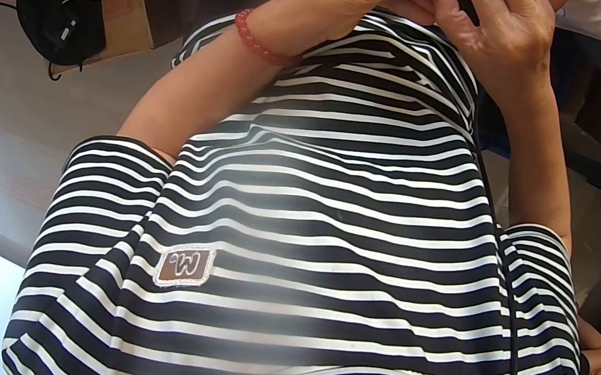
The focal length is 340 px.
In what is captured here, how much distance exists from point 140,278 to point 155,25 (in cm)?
66.4

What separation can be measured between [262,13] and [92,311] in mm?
213

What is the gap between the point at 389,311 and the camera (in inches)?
6.88

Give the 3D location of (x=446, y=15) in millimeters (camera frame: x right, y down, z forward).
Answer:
(108, -121, 205)

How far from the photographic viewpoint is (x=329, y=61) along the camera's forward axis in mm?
270

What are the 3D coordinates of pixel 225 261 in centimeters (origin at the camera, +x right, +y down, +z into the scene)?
(-3.7, 3.8, 16.6)

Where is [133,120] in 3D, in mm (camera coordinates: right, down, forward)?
(-151, -60, 276)

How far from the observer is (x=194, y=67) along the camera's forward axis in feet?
0.805

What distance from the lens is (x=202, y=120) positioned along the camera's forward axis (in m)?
0.265

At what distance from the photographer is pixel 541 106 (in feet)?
0.726

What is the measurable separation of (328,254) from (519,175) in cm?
22.2

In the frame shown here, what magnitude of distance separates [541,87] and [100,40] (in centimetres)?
69.2

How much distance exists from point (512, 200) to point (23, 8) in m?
0.921

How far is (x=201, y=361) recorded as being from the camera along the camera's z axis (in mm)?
137

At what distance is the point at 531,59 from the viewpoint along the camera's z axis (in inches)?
6.98

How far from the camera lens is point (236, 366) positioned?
0.139 metres

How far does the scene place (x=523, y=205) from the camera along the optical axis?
290 millimetres
